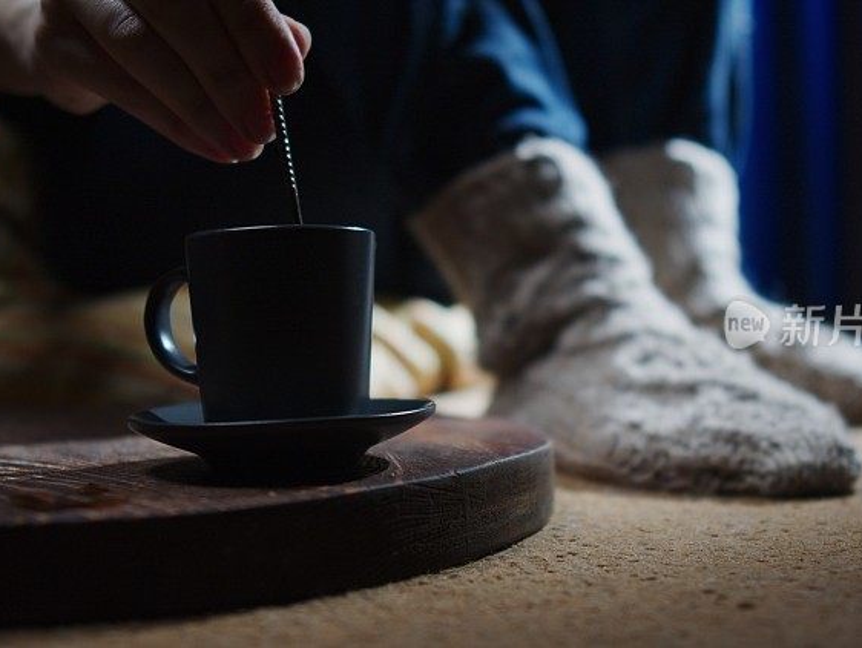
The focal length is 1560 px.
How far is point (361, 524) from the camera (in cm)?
60.6
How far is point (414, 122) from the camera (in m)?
0.921
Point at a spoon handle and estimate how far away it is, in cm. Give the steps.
Pixel: (289, 155)
Endpoints: (276, 95), (299, 223)
Apparent size = √((299 - 276)² + (223 - 95)²) = 130 px
Physical size ≈ 5.4 cm
Depth = focal length × physical size / apparent size = 1560 × 5.4 / 130 = 64.8 cm
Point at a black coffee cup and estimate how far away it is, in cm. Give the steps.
Pixel: (273, 321)
Endpoints: (148, 333), (371, 306)
Apparent size = √((371 - 148)² + (333 - 306)²) = 225 px
Physical size ≈ 9.3 cm
Depth = focal length × physical size / apparent size = 1560 × 9.3 / 225 = 64.5 cm
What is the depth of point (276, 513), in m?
0.587
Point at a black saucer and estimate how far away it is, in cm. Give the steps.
Pixel: (281, 438)
Endpoints: (131, 429), (431, 413)
Apparent size = √((431 - 131)² + (429 - 413)²) = 300 px
Physical size ≈ 12.1 cm
Depth = focal length × physical size / apparent size = 1560 × 12.1 / 300 = 62.9 cm
